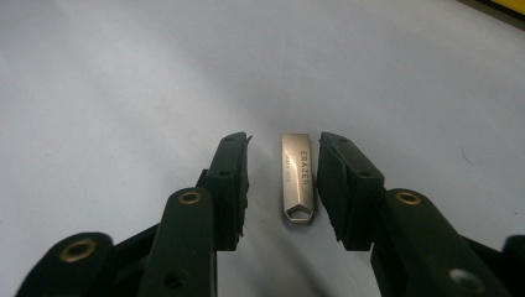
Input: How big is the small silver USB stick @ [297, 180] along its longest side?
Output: 1.3 inches
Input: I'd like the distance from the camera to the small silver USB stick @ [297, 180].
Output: 4.1 inches
